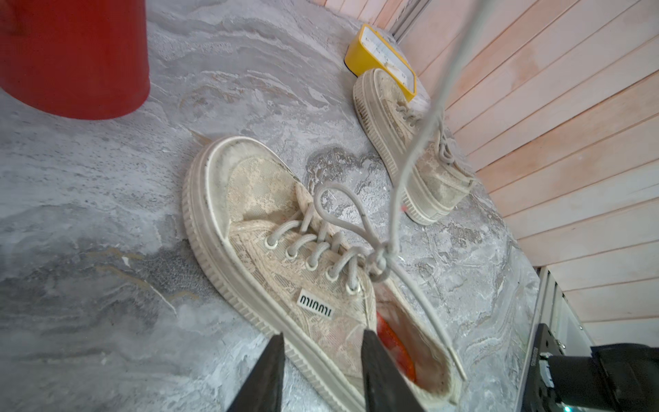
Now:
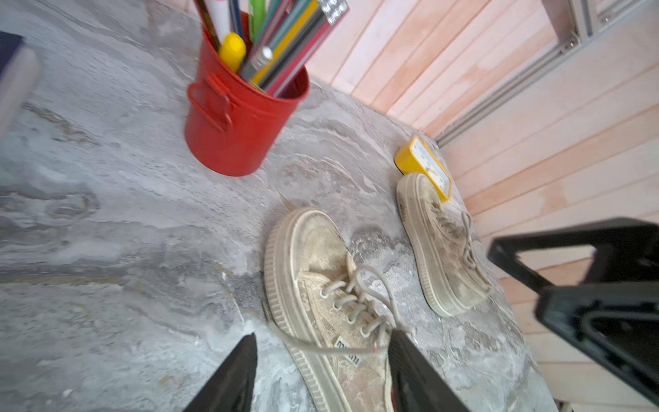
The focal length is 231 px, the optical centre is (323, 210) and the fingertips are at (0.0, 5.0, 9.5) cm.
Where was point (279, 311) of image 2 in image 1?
[220, 282]
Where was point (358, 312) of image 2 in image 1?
[319, 254]
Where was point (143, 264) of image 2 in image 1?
out of view
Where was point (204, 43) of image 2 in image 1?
out of view
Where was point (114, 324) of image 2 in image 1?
out of view
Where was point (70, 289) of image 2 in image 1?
out of view
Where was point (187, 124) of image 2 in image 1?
out of view
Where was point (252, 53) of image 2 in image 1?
out of view
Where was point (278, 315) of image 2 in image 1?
[221, 286]
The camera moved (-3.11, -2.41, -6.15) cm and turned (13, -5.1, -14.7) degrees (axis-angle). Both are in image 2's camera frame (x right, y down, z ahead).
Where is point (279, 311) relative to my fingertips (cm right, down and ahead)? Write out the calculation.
Match in image 1: (220, 282)
Lens distortion: small
With the camera's turn undone = (220, 282) rotated by (-13, 5.1, 14.7) degrees = (214, 311)
Disparity in x = 214 - 279 = -65 px
Pixels from centre = 214 - 323 = -109 px
Depth = (focal length × move right - pixels from centre × move ahead) / disparity = (231 × (-3.11) - (-109) × (-6.15)) / (-65) = (-718.41 - 670.35) / (-65) = -1388.76 / (-65) = 21.4 cm
Right of the camera ≈ -4.1 cm
Down from the camera ≈ 8.8 cm
From the fingertips = (right, down, depth) - fingertips = (-4.1, 8.8, 21.4) - (0.0, 5.0, 9.5) = (-4.1, 3.8, 11.9) cm
Between the fingers? no
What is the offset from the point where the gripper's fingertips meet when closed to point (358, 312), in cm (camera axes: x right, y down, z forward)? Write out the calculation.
Match in image 1: (319, 254)
Lens distortion: small
With the camera's turn undone = (319, 254) rotated by (-13, 5.1, 14.7) degrees = (321, 311)
Disparity in x = 321 - 358 = -37 px
Pixels from centre = 321 - 323 = -2 px
Depth = (focal length × move right - pixels from centre × move ahead) / disparity = (231 × (-3.11) - (-2) × (-6.15)) / (-37) = (-718.41 - 12.3) / (-37) = -730.71 / (-37) = 19.7 cm
Right of the camera ≈ 3.0 cm
Down from the camera ≈ 8.1 cm
From the fingertips = (right, down, depth) - fingertips = (3.0, 8.1, 19.7) - (0.0, 5.0, 9.5) = (3.0, 3.1, 10.2) cm
Between the fingers? no
